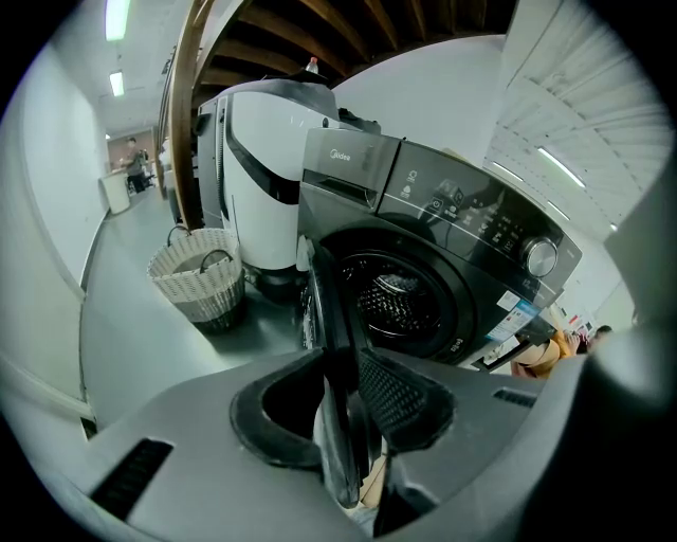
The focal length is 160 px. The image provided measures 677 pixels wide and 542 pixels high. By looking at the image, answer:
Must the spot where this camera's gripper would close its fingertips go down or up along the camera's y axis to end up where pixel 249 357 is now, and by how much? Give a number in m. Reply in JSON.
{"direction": "down", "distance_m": 0.373}

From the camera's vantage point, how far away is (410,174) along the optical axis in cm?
21.7

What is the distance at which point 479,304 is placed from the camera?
245mm

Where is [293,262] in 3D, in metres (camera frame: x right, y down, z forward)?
(-0.233, -0.043, 0.774)

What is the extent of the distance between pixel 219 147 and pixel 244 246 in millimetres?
454

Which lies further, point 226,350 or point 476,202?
point 226,350

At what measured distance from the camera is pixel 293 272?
787 millimetres

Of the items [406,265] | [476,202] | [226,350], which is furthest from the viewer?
[226,350]

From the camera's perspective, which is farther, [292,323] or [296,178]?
[292,323]

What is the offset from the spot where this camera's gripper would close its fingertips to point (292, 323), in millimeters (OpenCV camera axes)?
(-271, 236, 721)

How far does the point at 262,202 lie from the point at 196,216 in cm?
106.3

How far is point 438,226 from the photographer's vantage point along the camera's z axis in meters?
0.229

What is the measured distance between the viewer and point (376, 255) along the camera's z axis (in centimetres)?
33.3

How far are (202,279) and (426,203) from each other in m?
0.702

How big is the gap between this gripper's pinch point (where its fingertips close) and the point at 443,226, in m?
0.230

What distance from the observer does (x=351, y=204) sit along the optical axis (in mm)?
292

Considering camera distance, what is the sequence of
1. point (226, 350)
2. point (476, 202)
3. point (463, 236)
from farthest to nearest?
point (226, 350) > point (463, 236) > point (476, 202)

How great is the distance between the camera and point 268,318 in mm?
823

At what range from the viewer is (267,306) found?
0.866 metres

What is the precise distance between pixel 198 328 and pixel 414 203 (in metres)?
0.994

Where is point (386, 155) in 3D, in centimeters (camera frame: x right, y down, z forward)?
(7.4, -18.5, 21.7)

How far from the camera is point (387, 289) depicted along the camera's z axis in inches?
32.60

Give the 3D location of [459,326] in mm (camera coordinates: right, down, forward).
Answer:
(265, 125, 297)

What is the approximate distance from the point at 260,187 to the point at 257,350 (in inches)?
29.39

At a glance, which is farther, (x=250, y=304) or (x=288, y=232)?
(x=250, y=304)

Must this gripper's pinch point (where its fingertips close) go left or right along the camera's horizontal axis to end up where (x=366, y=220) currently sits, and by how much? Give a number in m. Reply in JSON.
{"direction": "right", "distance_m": 0.041}

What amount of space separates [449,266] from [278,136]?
0.655 m
